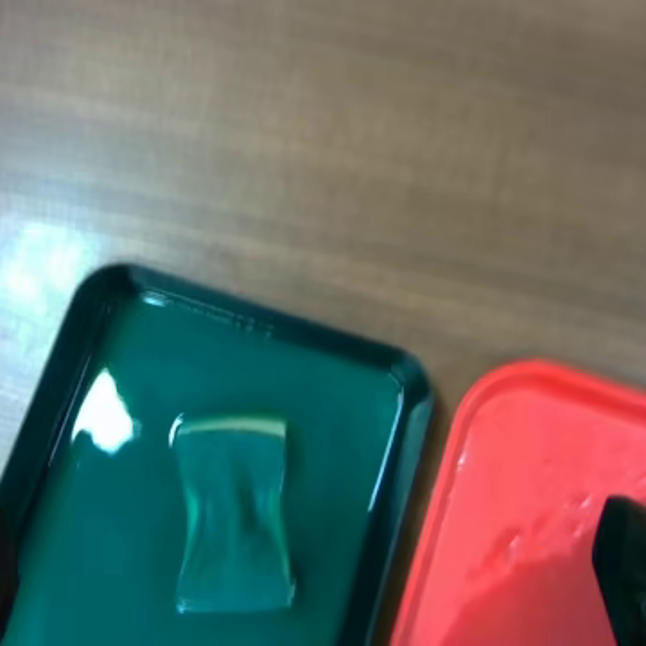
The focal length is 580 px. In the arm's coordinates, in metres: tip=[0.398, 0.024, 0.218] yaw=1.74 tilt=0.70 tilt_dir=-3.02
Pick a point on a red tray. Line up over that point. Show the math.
Red tray: at (562, 438)
Spot straight below the gripper: (286, 486)
Gap right in the picture: about 0.154 m
Gap up in the picture: about 0.027 m
Picture right, in the arm's axes = (cos(yaw), sin(yaw)) = (cos(1.74), sin(1.74)) = (-0.168, 0.986)
Picture up, in the arm's axes = (-sin(yaw), cos(yaw)) = (-0.986, -0.168)
Move = gap right * picture right + gap up * picture up = 0.154 * (-0.168, 0.986) + 0.027 * (-0.986, -0.168) = (-0.052, 0.147) m
New position = tip + move = (0.398, 0.024) + (-0.052, 0.147) = (0.346, 0.171) m
Distance to move = sqrt((-0.052)^2 + 0.147^2) = 0.156 m
Lined up before moving (within 0.02 m)? 0.156 >= 0.02, so no
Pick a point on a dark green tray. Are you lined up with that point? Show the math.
Dark green tray: at (203, 356)
Spot straight below the gripper: (286, 486)
Gap right in the picture: about -0.048 m
Gap up in the picture: about 0.069 m
Picture right, in the arm's axes = (cos(yaw), sin(yaw)) = (cos(1.74), sin(1.74)) = (-0.168, 0.986)
Picture up, in the arm's axes = (-sin(yaw), cos(yaw)) = (-0.986, -0.168)
Move = gap right * picture right + gap up * picture up = -0.048 * (-0.168, 0.986) + 0.069 * (-0.986, -0.168) = (-0.060, -0.059) m
New position = tip + move = (0.398, 0.024) + (-0.060, -0.059) = (0.338, -0.035) m
Distance to move = sqrt((-0.060)^2 + (-0.059)^2) = 0.084 m
Lined up (within 0.02 m)? 0.084 >= 0.02, so no
